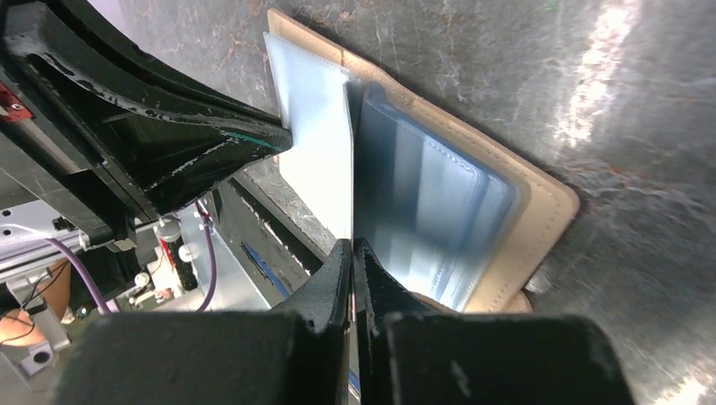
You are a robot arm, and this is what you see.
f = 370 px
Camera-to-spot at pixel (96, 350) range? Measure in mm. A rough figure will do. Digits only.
32
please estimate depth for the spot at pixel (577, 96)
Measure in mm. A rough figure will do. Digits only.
87
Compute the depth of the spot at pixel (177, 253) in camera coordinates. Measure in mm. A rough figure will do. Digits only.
882
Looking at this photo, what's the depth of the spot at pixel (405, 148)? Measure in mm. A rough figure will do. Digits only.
136
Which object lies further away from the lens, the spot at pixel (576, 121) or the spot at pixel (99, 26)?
spot at pixel (99, 26)
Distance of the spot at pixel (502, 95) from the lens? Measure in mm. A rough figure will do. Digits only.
102
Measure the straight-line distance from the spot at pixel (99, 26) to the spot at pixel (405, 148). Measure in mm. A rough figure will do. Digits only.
129
